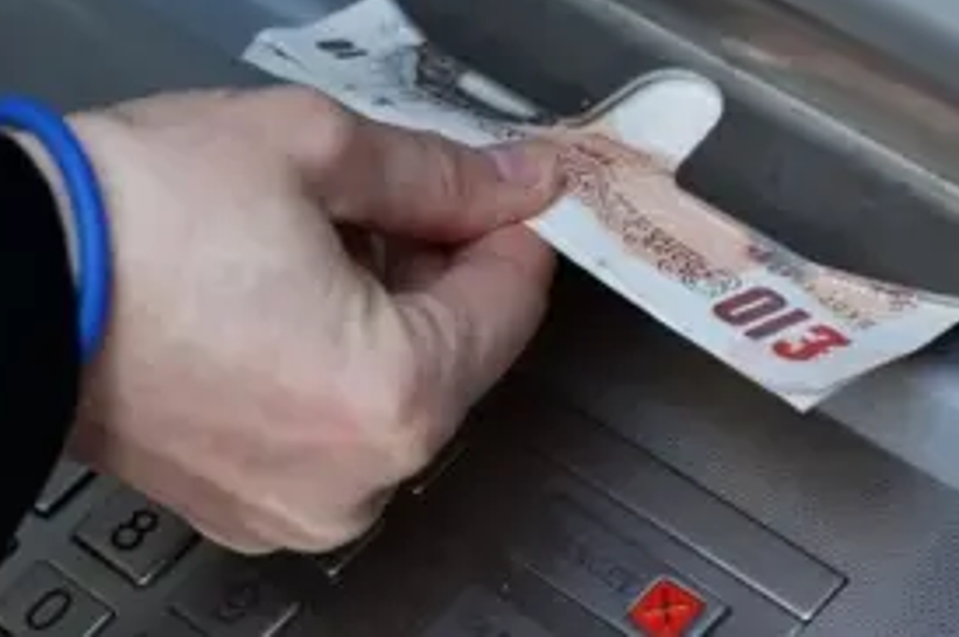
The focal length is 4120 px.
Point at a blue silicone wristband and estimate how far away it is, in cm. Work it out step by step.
Pixel: (78, 201)
Edges: (19, 99), (103, 337)
Apparent span = sqrt((103 - 19)**2 + (337 - 99)**2) = 252 px
Real span ~ 4.6 cm
Depth = focal length * real span / apparent span = 4120 * 4.6 / 252 = 75.2 cm
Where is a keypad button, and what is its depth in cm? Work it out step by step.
Pixel: (134, 537)
Edges: (82, 523), (183, 551)
Apparent span = sqrt((183 - 82)**2 + (551 - 523)**2) = 105 px
Real span ~ 2.1 cm
Depth = focal length * real span / apparent span = 4120 * 2.1 / 105 = 82.4 cm
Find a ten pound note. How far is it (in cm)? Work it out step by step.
Pixel: (631, 204)
Edges: (274, 29), (897, 358)
Apparent span = sqrt((897 - 274)**2 + (358 - 29)**2) = 705 px
Real span ~ 13.7 cm
Depth = focal length * real span / apparent span = 4120 * 13.7 / 705 = 80.1 cm
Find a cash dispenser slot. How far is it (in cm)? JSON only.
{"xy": [764, 57], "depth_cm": 80.2}
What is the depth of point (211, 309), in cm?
75.6
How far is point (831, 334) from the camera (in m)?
0.78
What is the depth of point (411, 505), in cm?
80.1
